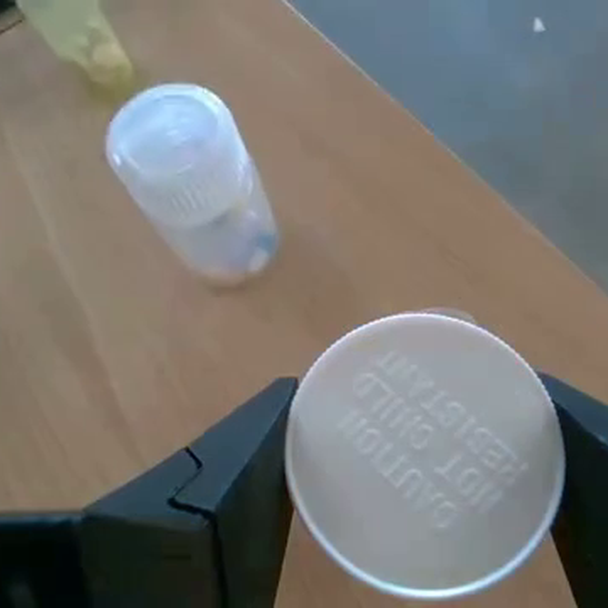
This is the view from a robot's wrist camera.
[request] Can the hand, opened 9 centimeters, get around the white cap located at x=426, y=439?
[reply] yes
